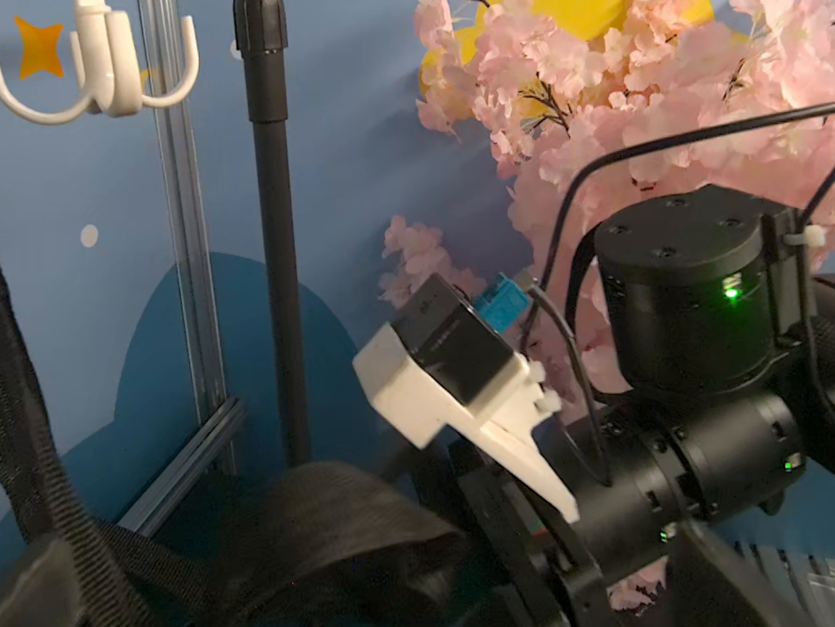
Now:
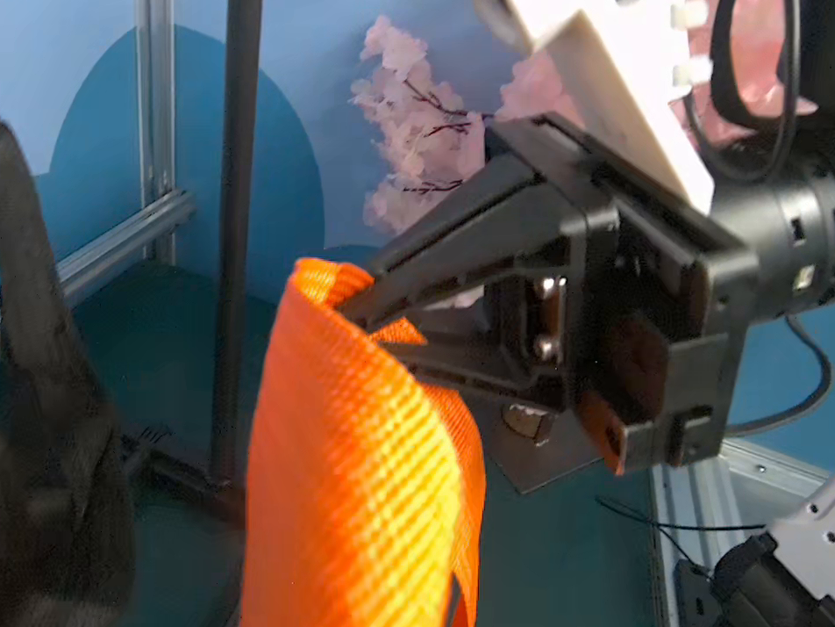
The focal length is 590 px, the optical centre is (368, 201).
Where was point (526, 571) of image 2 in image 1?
out of view
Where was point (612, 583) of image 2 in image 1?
out of view
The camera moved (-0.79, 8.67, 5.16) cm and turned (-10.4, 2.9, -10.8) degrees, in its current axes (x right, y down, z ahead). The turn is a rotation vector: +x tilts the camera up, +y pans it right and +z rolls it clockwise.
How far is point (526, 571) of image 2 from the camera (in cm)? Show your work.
In image 1: out of view, so can't triangulate
Depth by eye ≈ 54.8 cm
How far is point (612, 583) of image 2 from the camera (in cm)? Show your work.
In image 1: out of view, so can't triangulate
Depth by eye ≈ 55.1 cm
